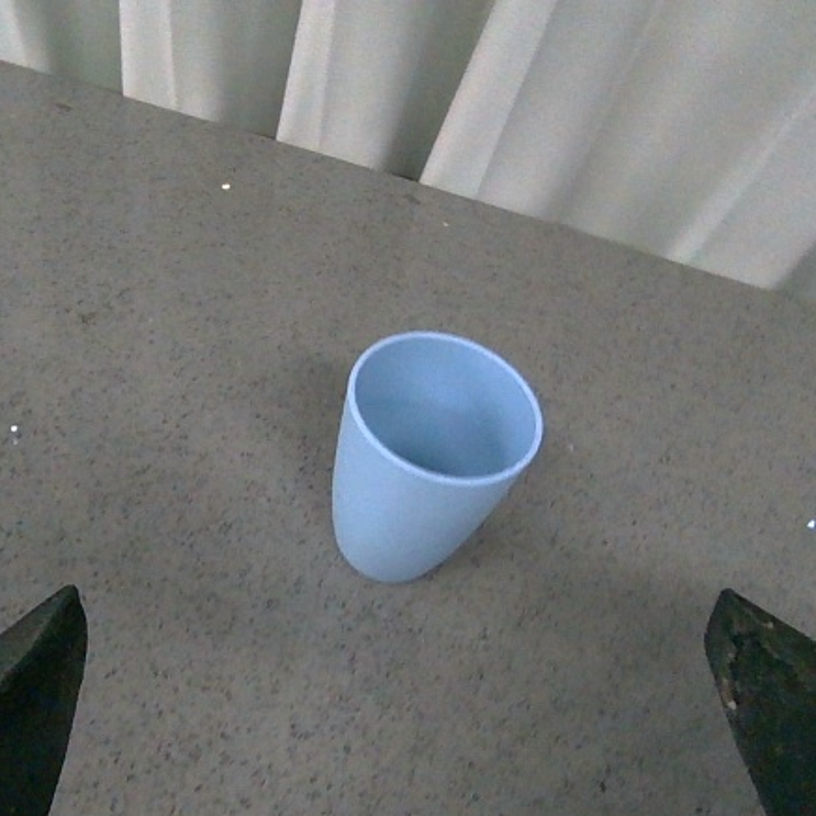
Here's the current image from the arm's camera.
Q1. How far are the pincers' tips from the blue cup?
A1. Approximately 25.5 cm.

